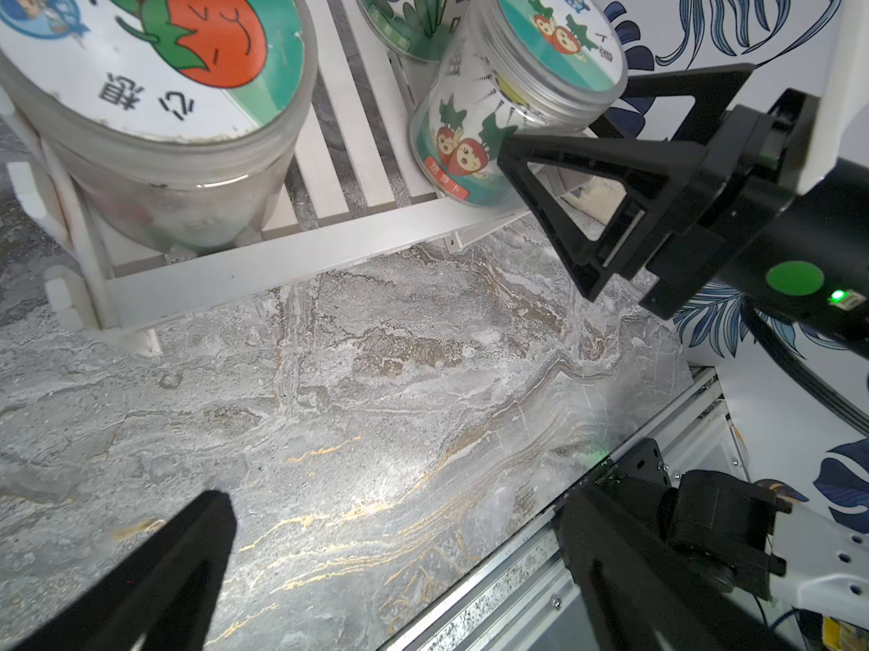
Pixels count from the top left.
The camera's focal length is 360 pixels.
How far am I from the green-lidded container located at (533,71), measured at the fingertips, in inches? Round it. Looks like 7 inches.
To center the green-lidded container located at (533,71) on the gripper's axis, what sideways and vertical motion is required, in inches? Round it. Shift 2 inches right and 4 inches up.
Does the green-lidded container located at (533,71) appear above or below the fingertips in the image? The green-lidded container located at (533,71) appears above the fingertips in the image.
